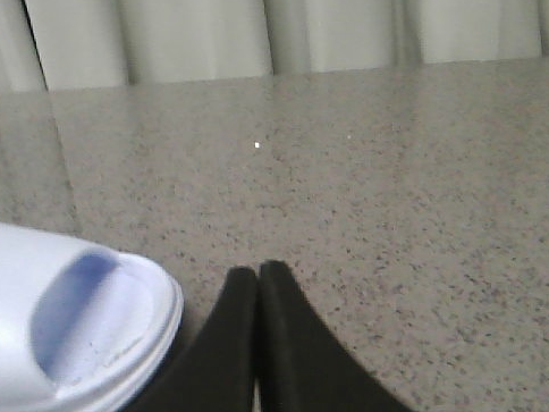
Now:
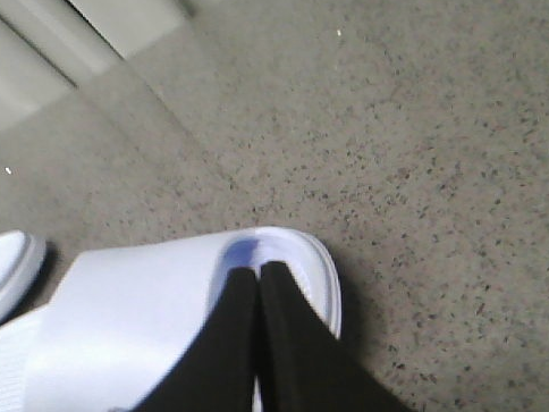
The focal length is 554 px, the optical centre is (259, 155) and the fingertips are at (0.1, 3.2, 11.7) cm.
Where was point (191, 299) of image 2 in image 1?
[26, 284]
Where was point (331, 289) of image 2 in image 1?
[166, 331]
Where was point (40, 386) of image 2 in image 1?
out of view
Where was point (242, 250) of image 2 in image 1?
[95, 269]
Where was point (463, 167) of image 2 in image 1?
[319, 275]
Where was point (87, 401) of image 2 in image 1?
out of view
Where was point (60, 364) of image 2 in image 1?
out of view
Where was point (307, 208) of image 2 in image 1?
[172, 263]
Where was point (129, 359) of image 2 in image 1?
out of view
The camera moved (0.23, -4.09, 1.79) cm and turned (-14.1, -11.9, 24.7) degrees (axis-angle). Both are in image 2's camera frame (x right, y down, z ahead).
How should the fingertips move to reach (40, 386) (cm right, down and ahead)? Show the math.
Same point in image 1: out of view, so can't triangulate
Estimated depth: about 22.4 cm
Right of the camera: about -8.8 cm
Down from the camera: about 9.2 cm
Offset = (right, down, depth) - fingertips = (-8.8, 9.2, 22.4) - (0.1, 3.2, 11.7) = (-8.9, 6.0, 10.7) cm
Would closing now pinch that exact spot? no
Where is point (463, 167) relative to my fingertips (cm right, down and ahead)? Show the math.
Same point in image 1: (319, 275)
Lens distortion: small
Without the rotation = (319, 275) rotated by (14.1, 11.9, -24.7) degrees = (452, 81)
Parallax in y = 81 - 167 = -86 px
Pixels from centre = 81 - 155 = -74 px
Depth = (focal length * move down - pixels from centre * move ahead) / parallax = (554 * (-4.09) - (-74) * 1.79) / (-86) = (-2265.86 - (-132.46)) / (-86) = -2133.4 / (-86) = 24.8 cm
Right of the camera = (x - centre x) * depth / focal length = (463 - 259) * 24.8 / 554 = 9.1 cm
Down from the camera = (y - centre y) * depth / focal length = (167 - 155) * 24.8 / 554 = 0.5 cm
Offset = (right, down, depth) - fingertips = (9.1, 0.5, 24.8) - (0.1, 3.2, 11.7) = (9.0, -2.7, 13.1) cm
Would closing now pinch that exact spot? no
